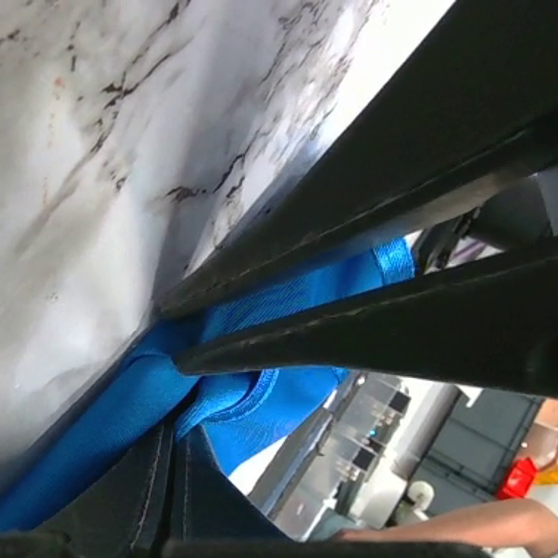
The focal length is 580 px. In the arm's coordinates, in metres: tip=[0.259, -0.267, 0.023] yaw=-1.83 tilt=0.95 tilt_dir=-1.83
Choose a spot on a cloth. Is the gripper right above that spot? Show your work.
Cloth: pixel (276, 412)
Spot straight below the gripper: (153, 417)
Gap right in the image ≈ 0.030 m
Gap up in the image ≈ -0.015 m
Image right, in the arm's axes = (cos(yaw), sin(yaw)) = (cos(-1.83), sin(-1.83)) = (-0.256, -0.967)
Image up, in the arm's axes = (-sin(yaw), cos(yaw)) = (0.967, -0.256)
Move = gap right * image right + gap up * image up = 0.030 * (-0.256, -0.967) + (-0.015) * (0.967, -0.256) = (-0.022, -0.025) m
Goal = tip + move = (0.259, -0.267) + (-0.022, -0.025) = (0.237, -0.292) m
Length of the move = sqrt((-0.022)^2 + (-0.025)^2) = 0.033 m
Lined up (within 0.02 m)? 0.033 >= 0.02, so no
